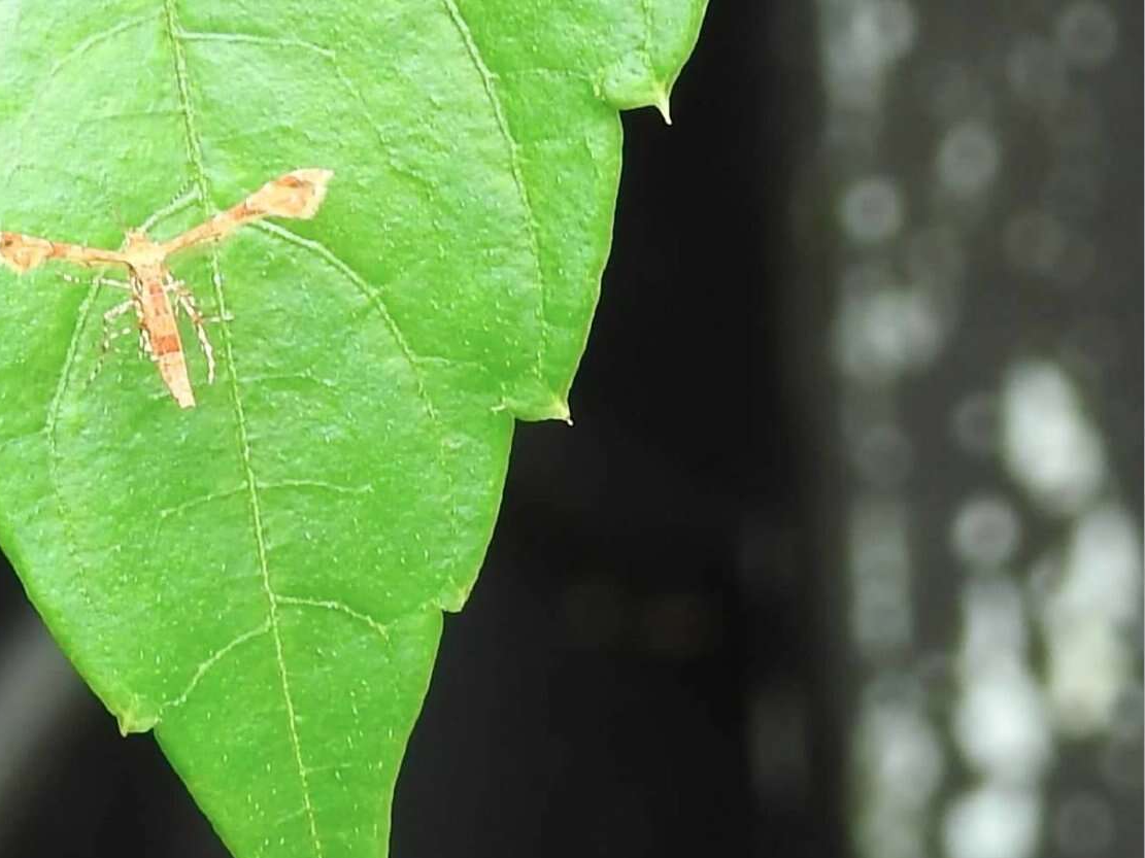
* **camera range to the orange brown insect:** 107 mm
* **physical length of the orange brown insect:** 14 mm
